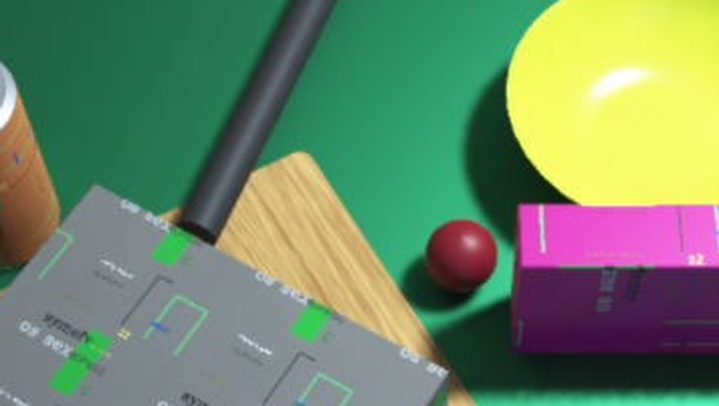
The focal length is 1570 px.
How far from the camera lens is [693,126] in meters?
0.916

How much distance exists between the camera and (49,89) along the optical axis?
955 millimetres

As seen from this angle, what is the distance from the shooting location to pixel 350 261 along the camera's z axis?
879 mm

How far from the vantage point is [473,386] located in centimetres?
83.3

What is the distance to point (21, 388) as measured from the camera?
0.778 metres

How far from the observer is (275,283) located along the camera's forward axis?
0.806 meters

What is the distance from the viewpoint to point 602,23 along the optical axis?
932mm

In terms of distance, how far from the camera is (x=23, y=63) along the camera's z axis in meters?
0.967
